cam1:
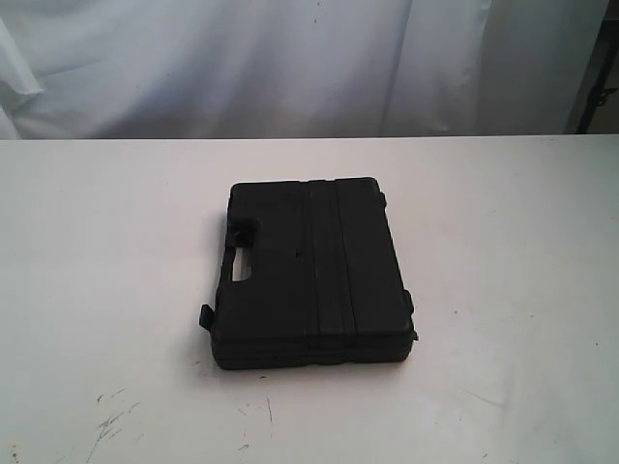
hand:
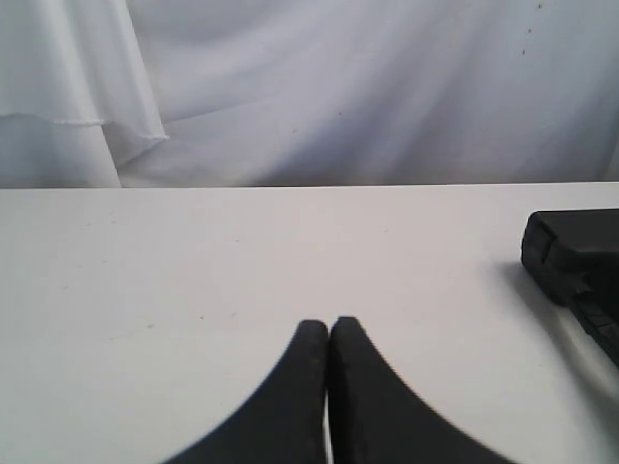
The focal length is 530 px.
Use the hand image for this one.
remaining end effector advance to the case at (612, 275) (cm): 28.1
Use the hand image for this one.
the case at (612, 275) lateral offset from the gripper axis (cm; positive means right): 22.3
